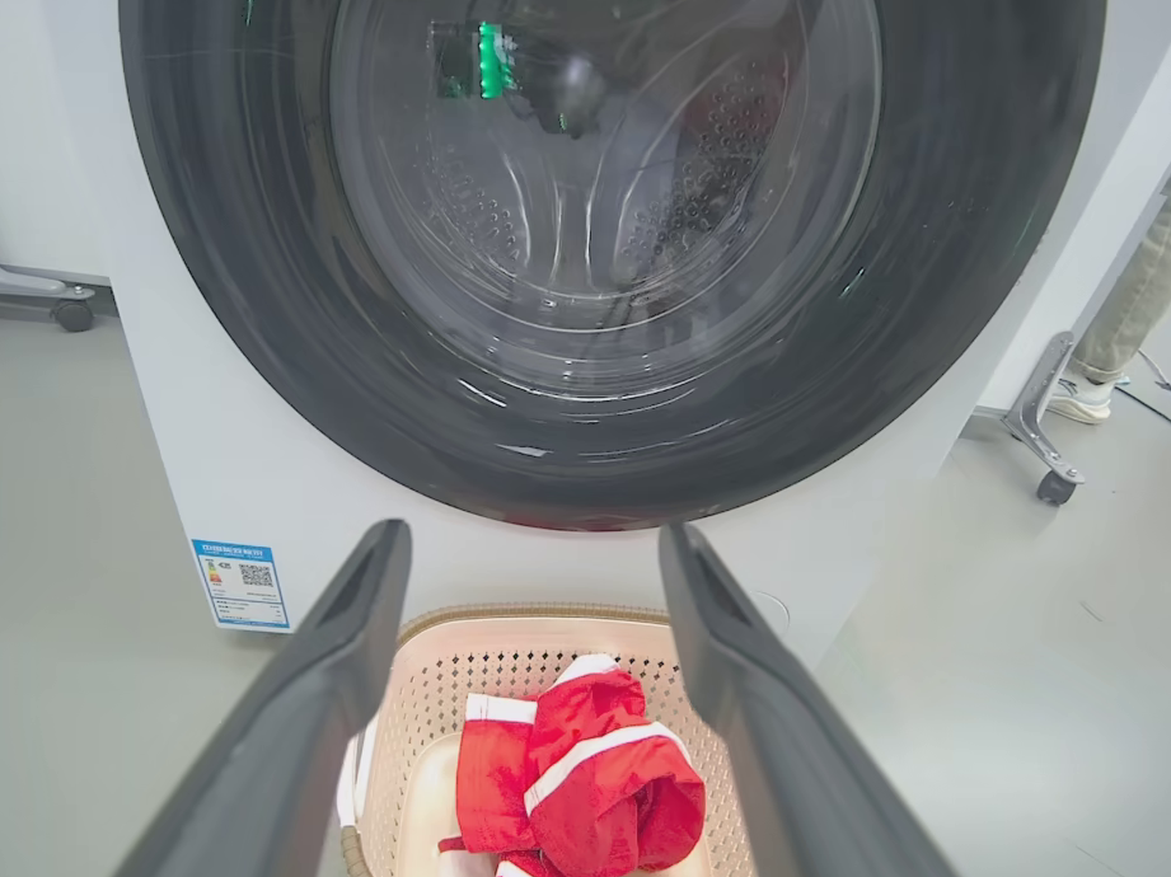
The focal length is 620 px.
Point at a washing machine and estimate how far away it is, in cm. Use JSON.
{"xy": [572, 249], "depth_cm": 39.5}
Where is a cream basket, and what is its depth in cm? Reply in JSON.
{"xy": [476, 650], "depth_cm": 47.3}
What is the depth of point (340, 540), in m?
0.491
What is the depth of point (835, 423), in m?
0.379
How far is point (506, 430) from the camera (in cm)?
40.6
